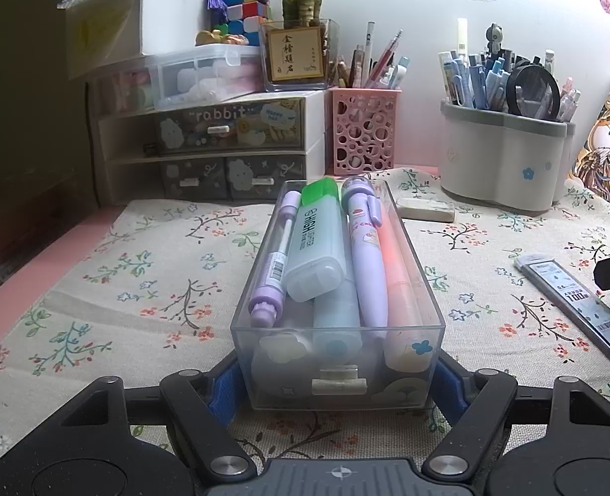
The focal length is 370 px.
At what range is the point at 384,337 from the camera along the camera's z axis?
116mm

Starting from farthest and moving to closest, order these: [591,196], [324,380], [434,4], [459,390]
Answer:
1. [434,4]
2. [591,196]
3. [324,380]
4. [459,390]

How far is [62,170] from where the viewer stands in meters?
0.447

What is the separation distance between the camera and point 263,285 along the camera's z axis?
5.48 inches

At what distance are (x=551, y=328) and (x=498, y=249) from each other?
9.3cm

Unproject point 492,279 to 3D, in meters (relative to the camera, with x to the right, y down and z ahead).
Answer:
(0.119, 0.019, 0.215)

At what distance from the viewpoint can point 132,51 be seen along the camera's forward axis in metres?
0.252

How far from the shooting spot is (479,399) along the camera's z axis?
76mm

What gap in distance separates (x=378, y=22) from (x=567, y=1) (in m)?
0.255

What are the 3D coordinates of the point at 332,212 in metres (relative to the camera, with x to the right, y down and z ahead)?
(0.013, -0.017, 0.180)

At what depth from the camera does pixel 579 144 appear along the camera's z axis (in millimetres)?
386

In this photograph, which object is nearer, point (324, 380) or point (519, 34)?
point (324, 380)

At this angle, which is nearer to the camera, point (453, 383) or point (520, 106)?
point (453, 383)

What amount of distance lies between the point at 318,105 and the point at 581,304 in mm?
283

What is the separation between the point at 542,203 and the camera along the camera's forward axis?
0.295 metres

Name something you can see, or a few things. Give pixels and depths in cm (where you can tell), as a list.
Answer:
- clear pen box (337, 332)
- floral cloth (143, 283): 22.9 cm

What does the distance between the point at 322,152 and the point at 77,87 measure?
0.917ft

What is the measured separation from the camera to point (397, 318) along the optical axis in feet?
0.410
